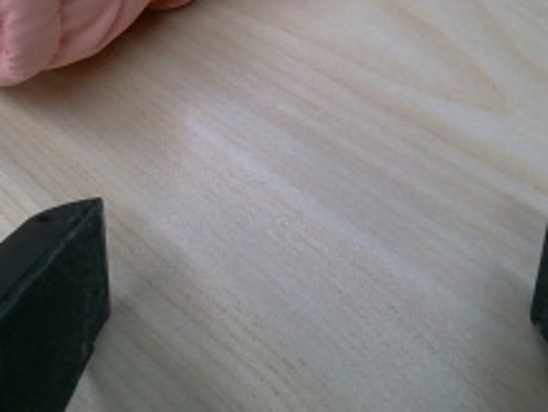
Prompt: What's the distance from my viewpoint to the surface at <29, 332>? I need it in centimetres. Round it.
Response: The camera is 7 centimetres from the surface at <29, 332>.

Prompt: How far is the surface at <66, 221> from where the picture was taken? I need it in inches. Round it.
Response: Roughly 3 inches from the viewpoint.

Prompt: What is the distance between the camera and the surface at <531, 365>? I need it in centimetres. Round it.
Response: Close to 10 centimetres.

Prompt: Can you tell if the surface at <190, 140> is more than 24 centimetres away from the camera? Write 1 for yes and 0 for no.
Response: 0

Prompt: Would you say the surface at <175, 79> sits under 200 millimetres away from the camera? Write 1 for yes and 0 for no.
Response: 1

